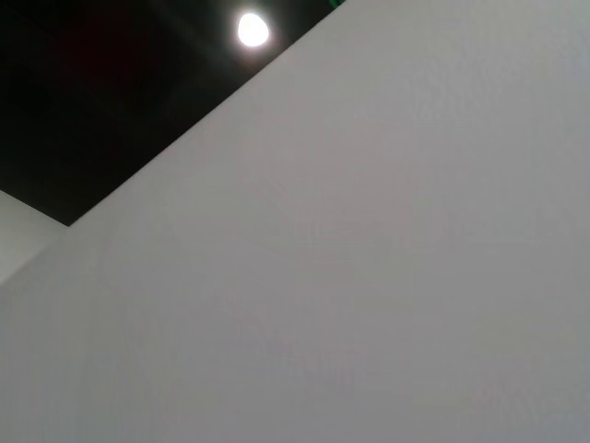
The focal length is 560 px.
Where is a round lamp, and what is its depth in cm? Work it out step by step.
Position in the image: (252, 30)
Endpoints: (237, 29), (268, 29)
Size in pixels = 268 - 237 = 31 px
Real size ≈ 17.6 cm
Distance = focal length * real size / size in pixels = 560 * 17.6 / 31 = 317.9 cm
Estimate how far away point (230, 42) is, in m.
3.762
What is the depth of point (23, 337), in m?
1.260
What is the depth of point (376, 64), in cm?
95.2
